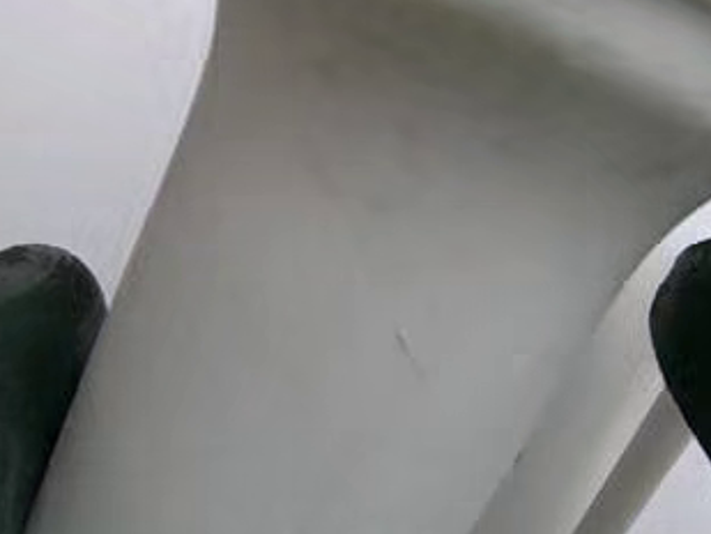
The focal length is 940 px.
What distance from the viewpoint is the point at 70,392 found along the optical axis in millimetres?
81

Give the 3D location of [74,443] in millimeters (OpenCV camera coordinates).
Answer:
(-23, 14, 74)

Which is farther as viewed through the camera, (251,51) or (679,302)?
(679,302)

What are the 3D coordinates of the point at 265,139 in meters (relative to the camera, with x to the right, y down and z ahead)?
(-0.006, -0.009, 0.061)

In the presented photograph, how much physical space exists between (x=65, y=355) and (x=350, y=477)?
0.096 ft

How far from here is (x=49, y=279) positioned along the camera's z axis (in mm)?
84

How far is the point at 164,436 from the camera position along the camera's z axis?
0.069 metres

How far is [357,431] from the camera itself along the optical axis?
66mm

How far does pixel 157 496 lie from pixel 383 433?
0.018 m

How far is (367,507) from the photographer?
6.9 centimetres

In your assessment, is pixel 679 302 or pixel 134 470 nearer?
pixel 134 470

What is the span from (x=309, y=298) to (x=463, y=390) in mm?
13

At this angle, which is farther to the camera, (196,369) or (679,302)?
(679,302)

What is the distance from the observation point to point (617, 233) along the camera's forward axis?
67 millimetres

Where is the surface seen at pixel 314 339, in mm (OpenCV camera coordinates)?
(-3, 5, 64)

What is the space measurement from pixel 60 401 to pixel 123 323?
0.013m

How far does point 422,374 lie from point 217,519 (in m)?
0.019

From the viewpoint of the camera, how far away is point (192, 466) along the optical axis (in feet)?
0.225

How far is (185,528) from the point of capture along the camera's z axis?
0.229ft

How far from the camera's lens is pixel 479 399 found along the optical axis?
0.225ft
